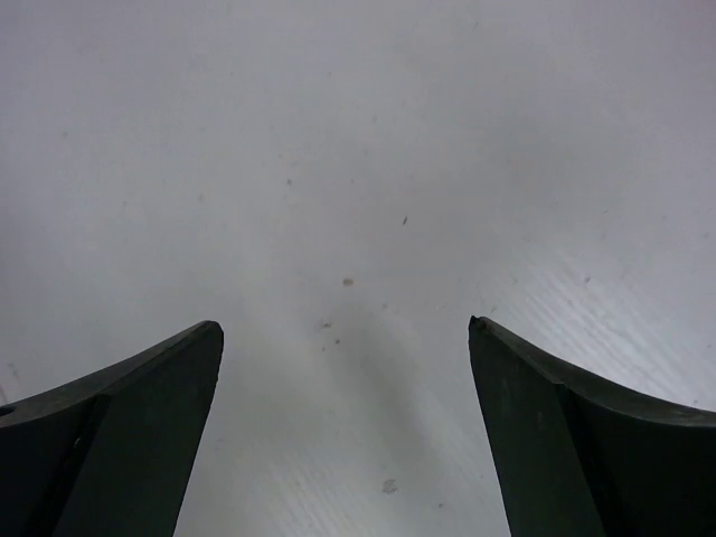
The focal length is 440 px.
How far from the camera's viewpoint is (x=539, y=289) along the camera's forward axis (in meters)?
0.228

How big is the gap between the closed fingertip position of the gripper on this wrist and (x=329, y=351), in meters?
0.093

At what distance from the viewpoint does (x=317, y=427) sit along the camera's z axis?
23.2 cm

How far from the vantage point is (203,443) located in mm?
238

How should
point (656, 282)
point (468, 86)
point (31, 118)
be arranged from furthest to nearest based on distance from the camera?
point (31, 118)
point (468, 86)
point (656, 282)

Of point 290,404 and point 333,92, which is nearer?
point 290,404

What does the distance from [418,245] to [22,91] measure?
295mm

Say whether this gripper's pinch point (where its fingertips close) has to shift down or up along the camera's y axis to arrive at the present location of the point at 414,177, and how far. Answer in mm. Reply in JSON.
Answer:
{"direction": "up", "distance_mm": 72}

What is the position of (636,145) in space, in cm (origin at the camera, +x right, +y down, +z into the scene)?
(14.8, -6.8, 23.5)

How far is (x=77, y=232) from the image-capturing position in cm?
27.6

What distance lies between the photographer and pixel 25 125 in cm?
29.8

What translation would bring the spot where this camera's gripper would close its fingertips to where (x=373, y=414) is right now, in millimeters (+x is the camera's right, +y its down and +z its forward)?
(12, 55, 80)

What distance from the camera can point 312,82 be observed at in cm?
27.1

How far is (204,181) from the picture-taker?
0.269 metres

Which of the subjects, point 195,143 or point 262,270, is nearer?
point 262,270

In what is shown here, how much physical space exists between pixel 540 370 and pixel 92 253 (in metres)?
0.272

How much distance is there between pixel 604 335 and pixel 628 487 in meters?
0.179

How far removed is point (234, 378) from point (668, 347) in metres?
0.223

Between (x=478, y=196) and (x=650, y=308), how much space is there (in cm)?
10.3

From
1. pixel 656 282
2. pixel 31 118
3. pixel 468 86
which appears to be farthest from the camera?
pixel 31 118

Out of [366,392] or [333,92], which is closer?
[366,392]

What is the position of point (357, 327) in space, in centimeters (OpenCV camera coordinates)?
(-0.1, 3.0, 23.9)

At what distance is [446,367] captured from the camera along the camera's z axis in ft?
0.748

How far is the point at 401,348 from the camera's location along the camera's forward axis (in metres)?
0.233

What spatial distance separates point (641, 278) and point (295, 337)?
7.16 inches

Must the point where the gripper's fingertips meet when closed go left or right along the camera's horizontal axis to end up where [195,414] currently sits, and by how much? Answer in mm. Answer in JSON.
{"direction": "left", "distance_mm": 42}

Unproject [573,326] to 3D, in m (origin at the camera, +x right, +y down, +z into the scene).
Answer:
(0.108, 0.028, 0.223)
